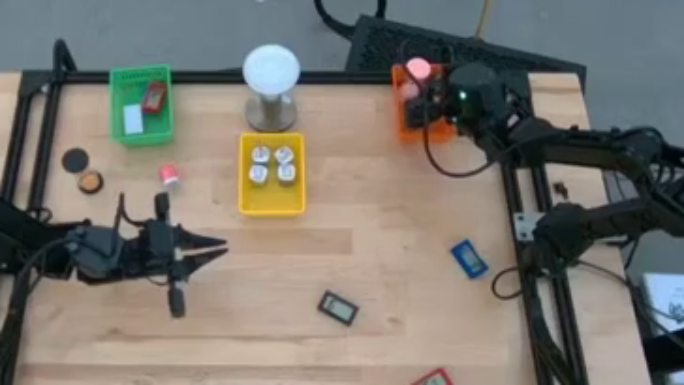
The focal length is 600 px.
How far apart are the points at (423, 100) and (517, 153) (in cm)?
19.0
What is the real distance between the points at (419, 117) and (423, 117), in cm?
0.7
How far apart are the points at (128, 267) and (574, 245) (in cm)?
65.4
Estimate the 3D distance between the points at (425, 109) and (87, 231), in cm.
57.4
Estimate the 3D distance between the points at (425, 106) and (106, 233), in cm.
55.3
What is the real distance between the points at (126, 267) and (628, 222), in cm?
67.6
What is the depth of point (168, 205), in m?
0.887
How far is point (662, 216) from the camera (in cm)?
69.3
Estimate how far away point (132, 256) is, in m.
0.853
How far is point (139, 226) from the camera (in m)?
0.828
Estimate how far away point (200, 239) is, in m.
0.894
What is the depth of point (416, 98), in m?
0.992
